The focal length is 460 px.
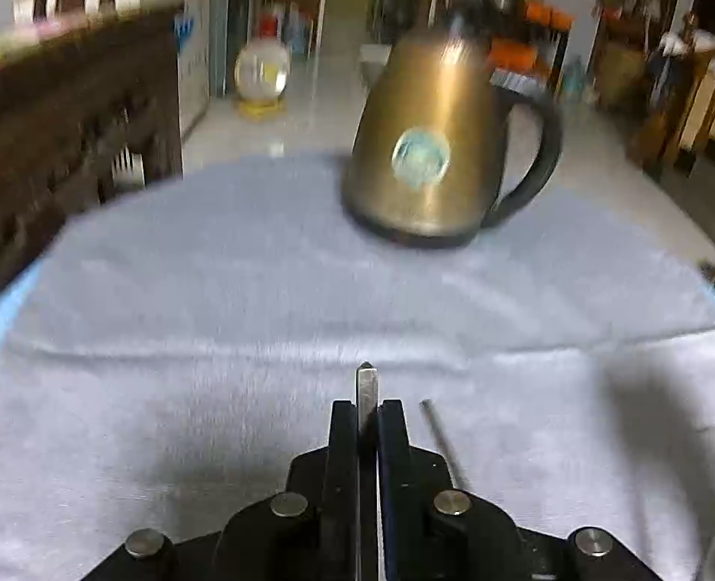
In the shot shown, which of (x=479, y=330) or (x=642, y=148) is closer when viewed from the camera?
(x=479, y=330)

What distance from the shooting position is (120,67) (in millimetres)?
531

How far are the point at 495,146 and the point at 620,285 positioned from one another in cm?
21.4

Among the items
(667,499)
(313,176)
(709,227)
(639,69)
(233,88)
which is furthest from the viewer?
(639,69)

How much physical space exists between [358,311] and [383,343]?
0.04 m

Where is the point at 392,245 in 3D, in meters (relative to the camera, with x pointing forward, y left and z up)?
(0.461, -0.035, 0.046)

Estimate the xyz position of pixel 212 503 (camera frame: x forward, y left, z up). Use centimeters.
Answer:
(23.8, 8.4, -12.3)

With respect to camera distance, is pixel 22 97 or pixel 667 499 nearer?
pixel 667 499

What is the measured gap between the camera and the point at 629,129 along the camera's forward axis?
3.56 m

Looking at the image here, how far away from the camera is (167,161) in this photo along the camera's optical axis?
2.617 ft

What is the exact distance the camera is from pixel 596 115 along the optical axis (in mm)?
3774

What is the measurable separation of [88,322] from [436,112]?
0.35 metres

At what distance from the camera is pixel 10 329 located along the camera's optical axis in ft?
1.00

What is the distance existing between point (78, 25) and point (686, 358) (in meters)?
0.77

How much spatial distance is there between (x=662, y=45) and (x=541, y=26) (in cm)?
134.6

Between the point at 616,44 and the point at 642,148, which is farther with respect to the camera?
the point at 616,44

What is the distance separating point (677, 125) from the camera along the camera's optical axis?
7.891 ft

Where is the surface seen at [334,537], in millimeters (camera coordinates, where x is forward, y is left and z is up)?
(69, 4, -41)

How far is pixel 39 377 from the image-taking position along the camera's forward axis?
0.28 m

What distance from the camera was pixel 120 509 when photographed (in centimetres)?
22.1

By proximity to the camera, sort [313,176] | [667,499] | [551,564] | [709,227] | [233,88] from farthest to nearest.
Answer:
[233,88], [709,227], [313,176], [667,499], [551,564]

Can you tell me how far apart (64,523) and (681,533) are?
0.41 m

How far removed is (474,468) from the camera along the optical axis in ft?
0.91
